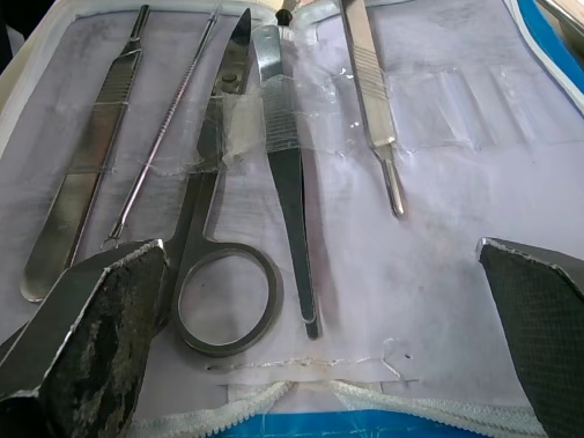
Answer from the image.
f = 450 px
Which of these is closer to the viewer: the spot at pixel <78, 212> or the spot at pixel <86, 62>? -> the spot at pixel <78, 212>
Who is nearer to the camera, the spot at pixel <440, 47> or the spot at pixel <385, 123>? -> the spot at pixel <385, 123>
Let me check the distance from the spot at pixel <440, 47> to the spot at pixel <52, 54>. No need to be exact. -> 13 cm
